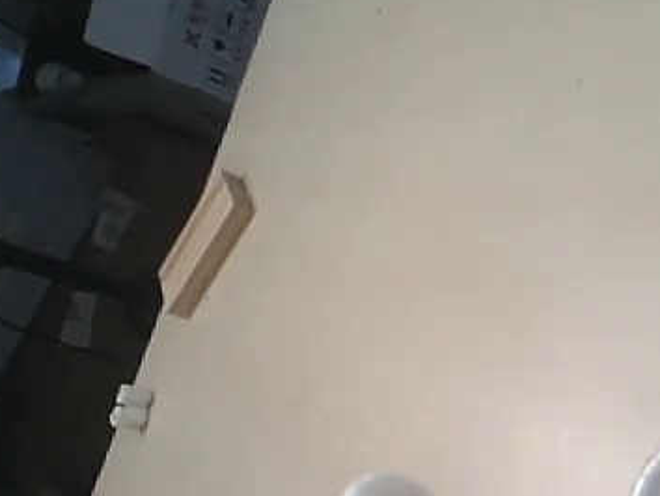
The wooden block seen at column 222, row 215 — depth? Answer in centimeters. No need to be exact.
About 70 centimeters.
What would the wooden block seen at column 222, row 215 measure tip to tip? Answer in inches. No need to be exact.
About 5 inches.
